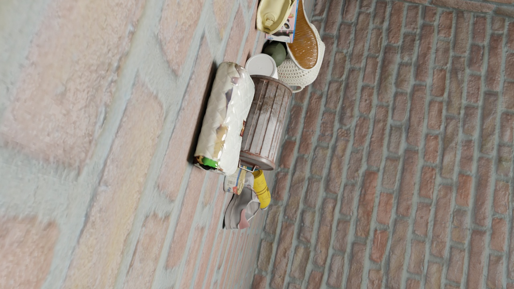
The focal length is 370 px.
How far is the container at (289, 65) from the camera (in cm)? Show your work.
Edges: (316, 28), (278, 79)
Physical size across the line of sight ≈ 23.7 cm
Size in the image = sqrt((316 - 278)^2 + (79 - 28)^2) = 64 px
Depth = focal length * physical size / size in the image = 370 * 23.7 / 64 = 137.0 cm
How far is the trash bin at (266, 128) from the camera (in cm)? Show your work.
Edges: (272, 77), (260, 169)
Physical size across the line of sight ≈ 21.8 cm
Size in the image = sqrt((272 - 260)^2 + (169 - 77)^2) = 93 px
Depth = focal length * physical size / size in the image = 370 * 21.8 / 93 = 86.7 cm
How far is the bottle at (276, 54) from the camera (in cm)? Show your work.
Edges: (268, 43), (284, 59)
Physical size across the line of sight ≈ 7.4 cm
Size in the image = sqrt((284 - 268)^2 + (59 - 43)^2) = 23 px
Depth = focal length * physical size / size in the image = 370 * 7.4 / 23 = 119.0 cm
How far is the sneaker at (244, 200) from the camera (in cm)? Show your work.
Edges: (252, 173), (224, 228)
Physical size across the line of sight ≈ 19.5 cm
Size in the image = sqrt((252 - 224)^2 + (228 - 173)^2) = 62 px
Depth = focal length * physical size / size in the image = 370 * 19.5 / 62 = 116.4 cm
